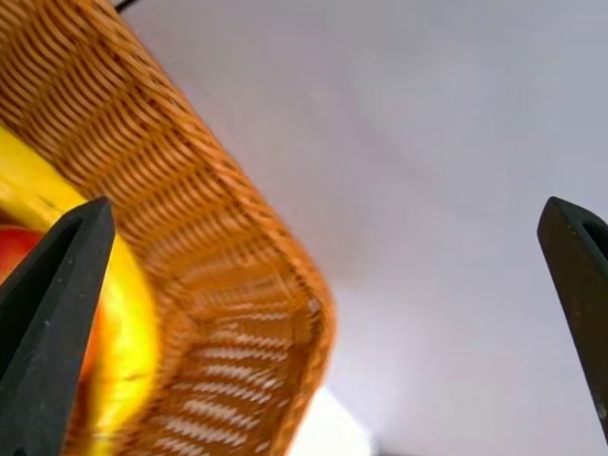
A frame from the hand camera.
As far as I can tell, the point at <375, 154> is 10.6 in from the camera.
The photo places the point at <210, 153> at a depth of 11.0 in.
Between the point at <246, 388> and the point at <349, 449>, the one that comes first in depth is the point at <246, 388>.
